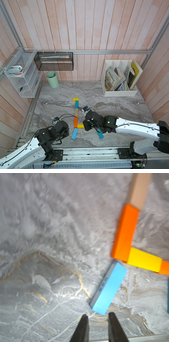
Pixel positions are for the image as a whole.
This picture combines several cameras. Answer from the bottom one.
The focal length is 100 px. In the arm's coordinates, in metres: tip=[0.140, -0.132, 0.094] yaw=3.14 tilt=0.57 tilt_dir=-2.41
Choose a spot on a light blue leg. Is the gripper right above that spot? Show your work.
Light blue leg: at (108, 288)
Where the gripper would land: (77, 286)
Offset right in the picture ≈ 0.051 m
Offset up in the picture ≈ -0.006 m
Picture right, in the arm's axes = (cos(yaw), sin(yaw)) = (cos(3.14), sin(3.14)) = (-1.000, 0.002)
Picture up, in the arm's axes = (-sin(yaw), cos(yaw)) = (-0.002, -1.000)
Move = offset right × picture right + offset up × picture up = 0.051 × (-1.000, 0.002) + (-0.006) × (-0.002, -1.000) = (-0.051, 0.006) m
Target = tip + move = (0.140, -0.132) + (-0.051, 0.006) = (0.089, -0.126) m
Distance to move = √((-0.051)² + 0.006²) = 0.051 m
Lined up (within 0.02 m)? 0.051 ≥ 0.02, so no
